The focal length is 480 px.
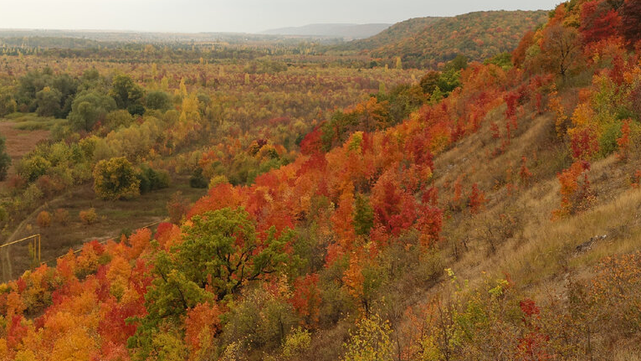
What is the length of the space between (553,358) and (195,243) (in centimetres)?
2235

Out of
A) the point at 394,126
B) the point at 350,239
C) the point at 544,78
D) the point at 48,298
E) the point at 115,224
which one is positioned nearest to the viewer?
the point at 350,239

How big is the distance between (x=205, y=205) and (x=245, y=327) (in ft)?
93.1

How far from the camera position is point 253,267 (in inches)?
1158

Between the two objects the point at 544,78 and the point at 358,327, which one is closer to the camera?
the point at 358,327

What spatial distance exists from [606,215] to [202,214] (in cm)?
2418

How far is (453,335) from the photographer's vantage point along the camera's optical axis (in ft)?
41.4

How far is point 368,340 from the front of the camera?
47.8 feet

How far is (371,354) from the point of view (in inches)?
503

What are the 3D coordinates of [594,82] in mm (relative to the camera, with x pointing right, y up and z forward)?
(16908, 6065, 29988)

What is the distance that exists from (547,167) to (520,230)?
28.2ft

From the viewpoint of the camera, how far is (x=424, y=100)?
6481 cm

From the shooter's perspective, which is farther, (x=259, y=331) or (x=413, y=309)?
(x=259, y=331)

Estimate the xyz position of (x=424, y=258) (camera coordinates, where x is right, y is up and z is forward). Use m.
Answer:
(5.00, -3.75, 23.20)

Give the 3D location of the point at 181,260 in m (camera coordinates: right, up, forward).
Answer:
(-8.46, -4.81, 28.55)

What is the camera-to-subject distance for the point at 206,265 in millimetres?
28412

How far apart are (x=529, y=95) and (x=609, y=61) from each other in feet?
21.7

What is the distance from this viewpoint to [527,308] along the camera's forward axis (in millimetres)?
11688

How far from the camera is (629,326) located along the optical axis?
33.6 ft

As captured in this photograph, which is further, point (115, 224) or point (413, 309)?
point (115, 224)

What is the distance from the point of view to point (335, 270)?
2664 cm

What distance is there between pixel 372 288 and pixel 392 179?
52.6 feet

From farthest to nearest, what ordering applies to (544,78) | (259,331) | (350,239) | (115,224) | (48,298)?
(115,224), (48,298), (544,78), (350,239), (259,331)
